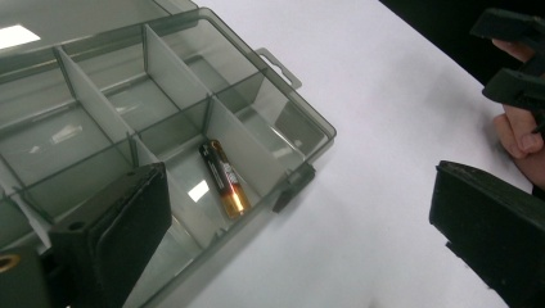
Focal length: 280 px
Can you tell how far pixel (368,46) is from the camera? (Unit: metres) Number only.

0.324

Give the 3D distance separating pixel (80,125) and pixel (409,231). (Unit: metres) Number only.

0.237

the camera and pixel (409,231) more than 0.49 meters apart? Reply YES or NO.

NO.

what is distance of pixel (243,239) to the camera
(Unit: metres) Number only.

0.166

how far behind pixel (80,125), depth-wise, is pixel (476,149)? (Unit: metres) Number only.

0.130

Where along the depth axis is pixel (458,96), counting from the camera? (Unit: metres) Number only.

0.339

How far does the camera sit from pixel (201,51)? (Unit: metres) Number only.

0.223

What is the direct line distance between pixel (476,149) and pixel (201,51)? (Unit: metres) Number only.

0.295

